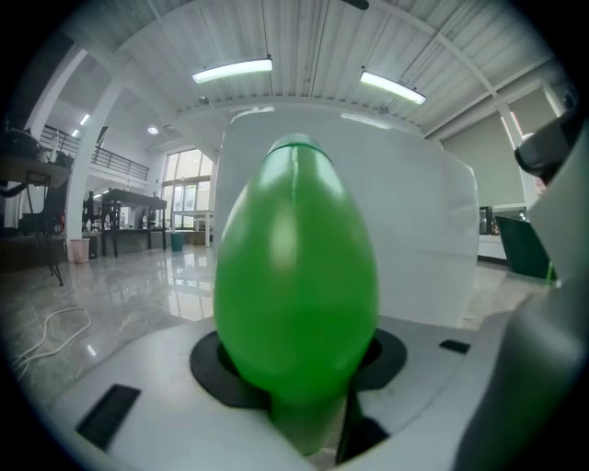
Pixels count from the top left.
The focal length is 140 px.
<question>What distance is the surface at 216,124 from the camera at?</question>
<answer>About 2.68 m.</answer>
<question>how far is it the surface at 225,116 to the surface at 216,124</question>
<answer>The distance is about 0.43 m.</answer>
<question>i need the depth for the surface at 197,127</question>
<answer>About 2.62 m from the camera.</answer>
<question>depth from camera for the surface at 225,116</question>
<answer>The surface at 225,116 sits about 2.45 m away.</answer>
